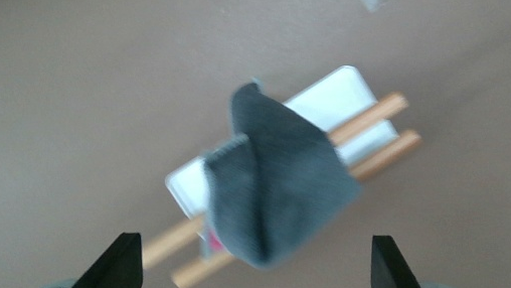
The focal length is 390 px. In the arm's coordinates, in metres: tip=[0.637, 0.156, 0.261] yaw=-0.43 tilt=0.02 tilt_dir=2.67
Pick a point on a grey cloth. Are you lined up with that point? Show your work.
Grey cloth: at (281, 181)
Where the gripper would land: (271, 167)
Error right in the picture ≈ 0.007 m
Error up in the picture ≈ -0.010 m
Picture right, in the arm's axes = (cos(yaw), sin(yaw)) = (cos(-0.43), sin(-0.43)) = (0.909, -0.417)
Picture up, in the arm's axes = (-sin(yaw), cos(yaw)) = (0.417, 0.909)
Move = error right × picture right + error up × picture up = 0.007 × (0.909, -0.417) + (-0.010) × (0.417, 0.909) = (0.002, -0.012) m
Goal = tip + move = (0.637, 0.156) + (0.002, -0.012) = (0.639, 0.144) m
Distance to move = √(0.002² + (-0.012)²) = 0.012 m
Lined up (within 0.02 m)? 0.012 < 0.02, so yes
